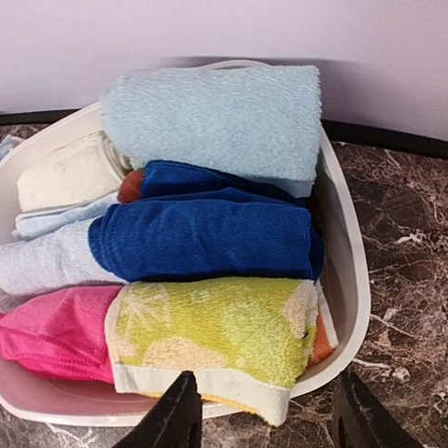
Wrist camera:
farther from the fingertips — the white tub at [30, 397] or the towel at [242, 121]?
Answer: The white tub.
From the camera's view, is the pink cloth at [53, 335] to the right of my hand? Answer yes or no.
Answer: No.
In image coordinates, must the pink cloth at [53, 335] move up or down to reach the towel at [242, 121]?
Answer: Up.
